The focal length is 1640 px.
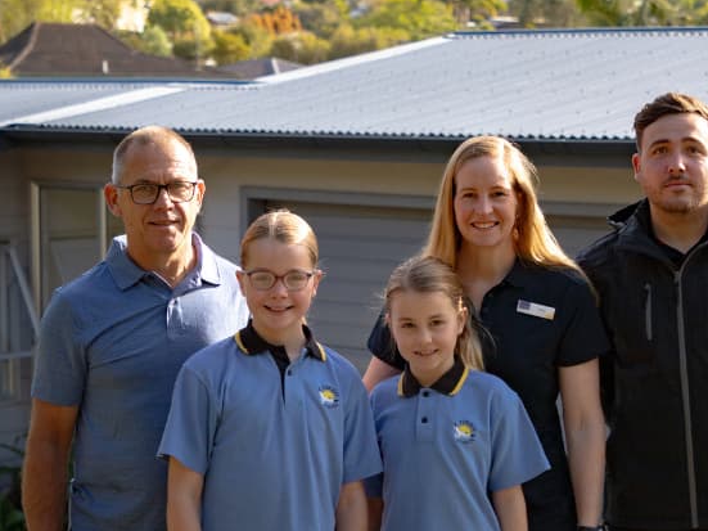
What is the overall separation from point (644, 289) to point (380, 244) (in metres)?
7.39

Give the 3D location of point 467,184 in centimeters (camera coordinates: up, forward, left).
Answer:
(20, 413, -28)

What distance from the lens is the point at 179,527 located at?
154 inches

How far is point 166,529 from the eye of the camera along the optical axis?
4.14 m

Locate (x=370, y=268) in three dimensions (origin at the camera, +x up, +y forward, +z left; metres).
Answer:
(-0.02, 11.62, -0.12)

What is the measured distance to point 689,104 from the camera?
4.24 m

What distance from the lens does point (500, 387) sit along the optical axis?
13.2ft

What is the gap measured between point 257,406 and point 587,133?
619 centimetres

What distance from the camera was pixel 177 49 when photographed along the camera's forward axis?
7849 centimetres

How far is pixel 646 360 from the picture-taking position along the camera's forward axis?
422 cm

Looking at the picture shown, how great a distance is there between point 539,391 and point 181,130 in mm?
8144

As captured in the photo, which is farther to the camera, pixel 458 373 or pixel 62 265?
pixel 62 265

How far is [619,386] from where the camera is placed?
14.1 ft

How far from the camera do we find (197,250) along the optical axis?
4421 millimetres

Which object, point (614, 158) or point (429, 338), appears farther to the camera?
point (614, 158)

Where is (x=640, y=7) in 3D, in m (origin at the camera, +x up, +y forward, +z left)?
(5.71, 36.26, -6.34)

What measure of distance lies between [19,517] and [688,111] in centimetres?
897

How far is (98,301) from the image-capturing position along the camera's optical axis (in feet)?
13.8

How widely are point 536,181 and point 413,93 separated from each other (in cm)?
822

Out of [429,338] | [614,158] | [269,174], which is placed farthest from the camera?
[269,174]

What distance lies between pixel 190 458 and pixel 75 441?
0.51m

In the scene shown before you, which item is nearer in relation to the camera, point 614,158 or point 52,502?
point 52,502

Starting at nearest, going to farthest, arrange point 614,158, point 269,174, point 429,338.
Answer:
point 429,338 < point 614,158 < point 269,174
